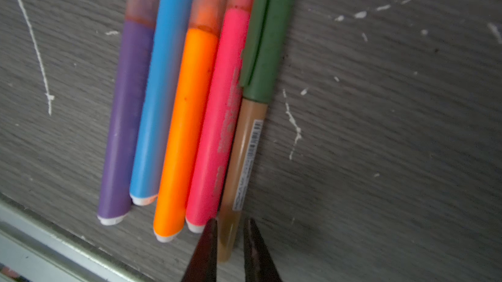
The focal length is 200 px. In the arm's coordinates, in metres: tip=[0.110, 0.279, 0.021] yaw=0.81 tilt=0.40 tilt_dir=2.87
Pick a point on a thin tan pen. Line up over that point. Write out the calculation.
Thin tan pen: pixel (241, 164)
Going straight down, the gripper lands at: (237, 226)
Gap right in the image ≈ 0.001 m
Gap up in the image ≈ 0.029 m
Image right, in the arm's axes = (cos(yaw), sin(yaw)) = (cos(0.81), sin(0.81)) = (0.689, 0.724)
Image up, in the arm's axes = (-sin(yaw), cos(yaw)) = (-0.724, 0.689)
Move = gap right * image right + gap up * image up = 0.001 * (0.689, 0.724) + 0.029 * (-0.724, 0.689) = (-0.020, 0.021) m
New position = tip + move = (0.110, 0.279) + (-0.020, 0.021) = (0.090, 0.300) m
Distance to move = sqrt((-0.020)^2 + 0.021^2) = 0.029 m
Lined up to begin with (within 0.02 m)? 0.029 >= 0.02, so no
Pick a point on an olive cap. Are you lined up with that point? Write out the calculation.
Olive cap: pixel (269, 31)
Going straight down, the gripper lands at: (237, 226)
Gap right in the image ≈ 0.013 m
Gap up in the image ≈ 0.081 m
Image right, in the arm's axes = (cos(yaw), sin(yaw)) = (cos(0.81), sin(0.81)) = (0.689, 0.724)
Image up, in the arm's axes = (-sin(yaw), cos(yaw)) = (-0.724, 0.689)
Move = gap right * image right + gap up * image up = 0.013 * (0.689, 0.724) + 0.081 * (-0.724, 0.689) = (-0.050, 0.065) m
New position = tip + move = (0.110, 0.279) + (-0.050, 0.065) = (0.060, 0.344) m
Distance to move = sqrt((-0.050)^2 + 0.065^2) = 0.082 m
Lined up (within 0.02 m)? 0.082 >= 0.02, so no
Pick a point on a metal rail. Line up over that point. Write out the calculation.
Metal rail: pixel (16, 227)
Going straight down, the gripper lands at: (237, 226)
Gap right in the image ≈ -0.148 m
Gap up in the image ≈ -0.025 m
Image right, in the arm's axes = (cos(yaw), sin(yaw)) = (cos(0.81), sin(0.81)) = (0.689, 0.724)
Image up, in the arm's axes = (-sin(yaw), cos(yaw)) = (-0.724, 0.689)
Move = gap right * image right + gap up * image up = -0.148 * (0.689, 0.724) + (-0.025) * (-0.724, 0.689) = (-0.084, -0.124) m
New position = tip + move = (0.110, 0.279) + (-0.084, -0.124) = (0.026, 0.155) m
Distance to move = sqrt((-0.084)^2 + (-0.124)^2) = 0.150 m
Lined up to begin with (within 0.02 m)? 0.150 >= 0.02, so no
